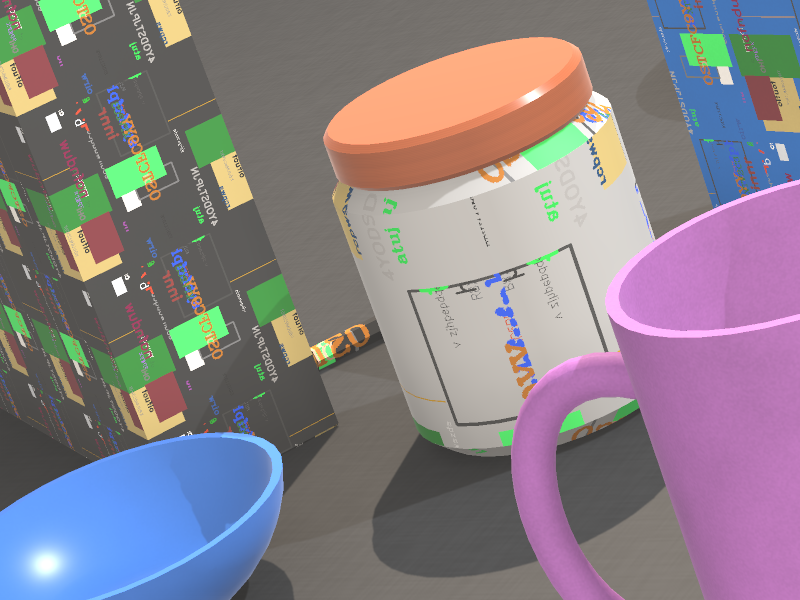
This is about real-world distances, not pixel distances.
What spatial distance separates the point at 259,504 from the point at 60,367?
0.167 metres

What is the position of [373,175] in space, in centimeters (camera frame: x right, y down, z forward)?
(-0.8, -3.6, 80.6)

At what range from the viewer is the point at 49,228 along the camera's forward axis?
0.858m

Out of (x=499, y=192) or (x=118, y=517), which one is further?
(x=118, y=517)

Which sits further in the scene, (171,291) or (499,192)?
(171,291)

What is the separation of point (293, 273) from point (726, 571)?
1.594ft

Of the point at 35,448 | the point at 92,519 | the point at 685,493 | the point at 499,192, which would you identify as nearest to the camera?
the point at 685,493

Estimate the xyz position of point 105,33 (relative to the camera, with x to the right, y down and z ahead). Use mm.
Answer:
(-89, -80, 843)

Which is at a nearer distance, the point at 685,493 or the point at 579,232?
the point at 685,493

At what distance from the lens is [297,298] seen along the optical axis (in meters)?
1.030

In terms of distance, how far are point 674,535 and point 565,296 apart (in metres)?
0.092

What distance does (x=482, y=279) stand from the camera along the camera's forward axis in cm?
80.3

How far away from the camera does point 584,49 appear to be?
1.207m

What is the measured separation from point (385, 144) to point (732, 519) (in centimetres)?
24.9

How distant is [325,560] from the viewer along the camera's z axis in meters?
0.807

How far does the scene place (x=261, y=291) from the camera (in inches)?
34.63

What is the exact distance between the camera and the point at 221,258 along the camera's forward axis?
872mm

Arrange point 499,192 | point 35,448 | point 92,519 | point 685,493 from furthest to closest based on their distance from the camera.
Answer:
point 35,448 > point 92,519 > point 499,192 > point 685,493

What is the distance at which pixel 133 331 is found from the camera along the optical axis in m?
0.862

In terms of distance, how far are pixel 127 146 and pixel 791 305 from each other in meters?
0.281

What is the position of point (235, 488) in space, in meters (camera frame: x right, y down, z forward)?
(-0.049, 0.056, 0.831)

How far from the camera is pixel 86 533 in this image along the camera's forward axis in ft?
2.770

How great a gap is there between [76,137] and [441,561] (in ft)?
0.576
